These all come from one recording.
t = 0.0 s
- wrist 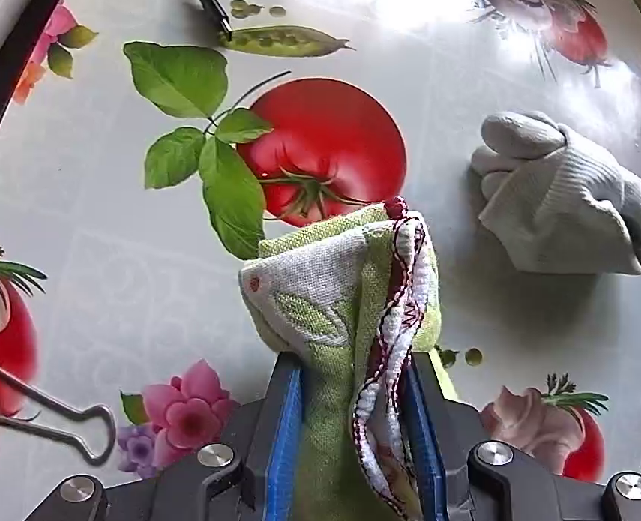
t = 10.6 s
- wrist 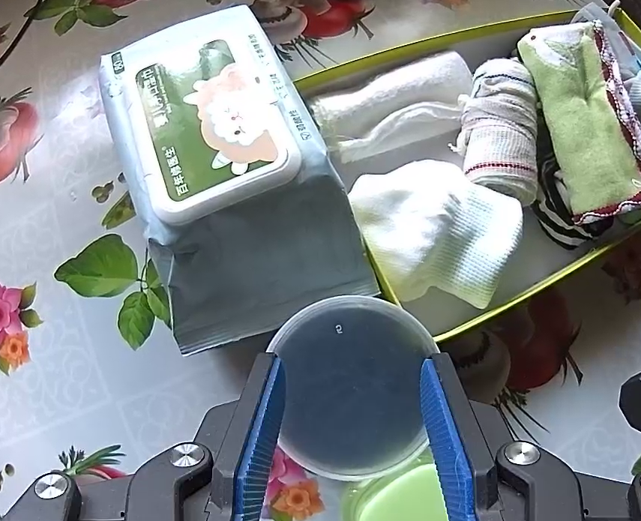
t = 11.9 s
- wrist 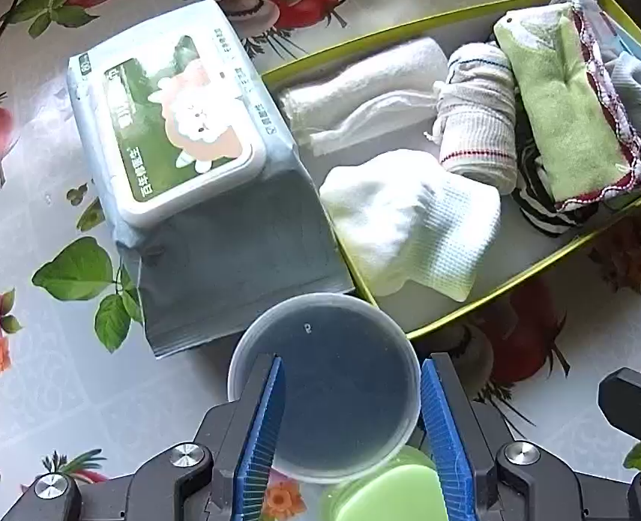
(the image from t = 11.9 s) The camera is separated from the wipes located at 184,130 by 18 cm.
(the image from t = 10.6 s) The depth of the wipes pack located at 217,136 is 19 cm.
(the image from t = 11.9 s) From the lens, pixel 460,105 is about 22 cm away.
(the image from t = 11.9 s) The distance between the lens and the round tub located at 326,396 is 16 cm.
